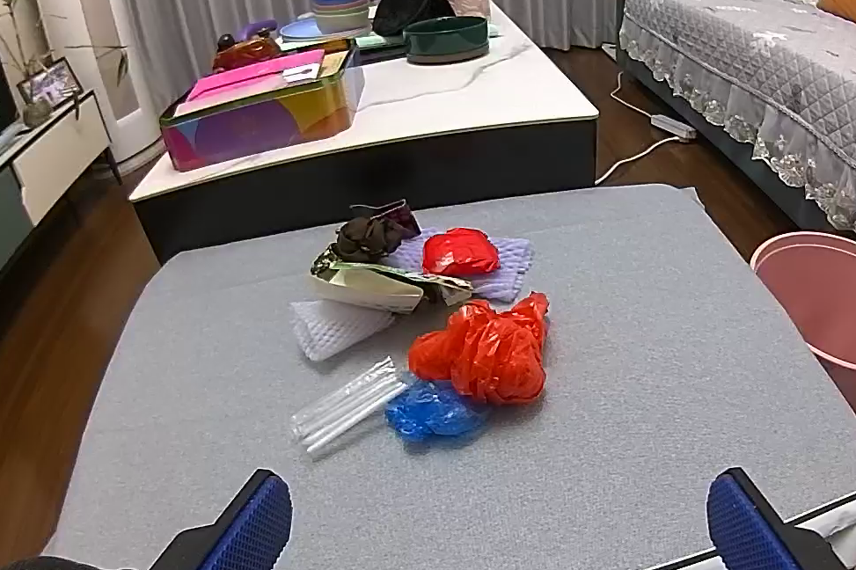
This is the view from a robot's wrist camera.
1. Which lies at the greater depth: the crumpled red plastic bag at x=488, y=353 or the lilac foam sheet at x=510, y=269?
the lilac foam sheet
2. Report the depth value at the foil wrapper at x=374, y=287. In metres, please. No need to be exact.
0.43m
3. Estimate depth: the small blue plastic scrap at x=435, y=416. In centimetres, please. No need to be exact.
38cm
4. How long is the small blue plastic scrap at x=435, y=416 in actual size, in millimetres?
69mm
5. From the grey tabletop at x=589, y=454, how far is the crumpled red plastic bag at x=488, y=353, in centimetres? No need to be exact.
10cm
